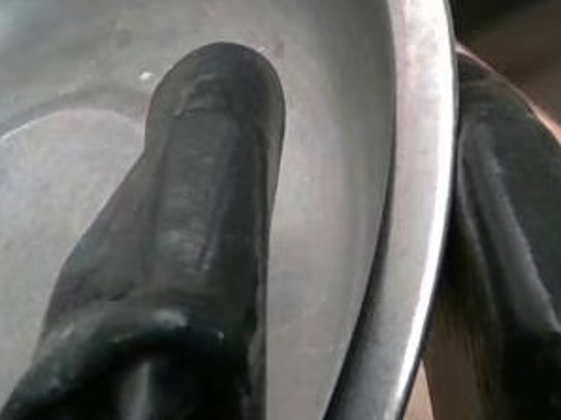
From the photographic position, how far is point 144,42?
16.2 cm

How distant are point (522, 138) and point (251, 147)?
0.025 meters

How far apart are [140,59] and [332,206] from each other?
0.072 meters

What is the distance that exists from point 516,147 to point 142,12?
11.4cm

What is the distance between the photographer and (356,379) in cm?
6.3

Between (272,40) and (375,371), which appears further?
(272,40)

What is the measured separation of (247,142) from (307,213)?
0.044m

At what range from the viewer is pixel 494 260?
60 millimetres

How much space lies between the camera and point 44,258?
153 mm

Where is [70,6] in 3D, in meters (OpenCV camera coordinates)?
(-0.048, -0.047, 0.175)

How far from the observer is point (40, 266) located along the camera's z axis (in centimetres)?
15.3

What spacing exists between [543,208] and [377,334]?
0.017 metres

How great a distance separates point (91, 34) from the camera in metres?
0.172

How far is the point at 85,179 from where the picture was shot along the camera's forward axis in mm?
159

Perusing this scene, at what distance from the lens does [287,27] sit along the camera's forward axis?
131mm

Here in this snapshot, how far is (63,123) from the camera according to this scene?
0.565 ft

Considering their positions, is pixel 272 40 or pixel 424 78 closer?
pixel 424 78

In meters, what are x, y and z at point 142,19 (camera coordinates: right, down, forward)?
(-0.030, -0.041, 0.163)

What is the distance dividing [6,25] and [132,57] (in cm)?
4.2

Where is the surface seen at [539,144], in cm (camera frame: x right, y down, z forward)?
(2.4, -0.6, 6.8)
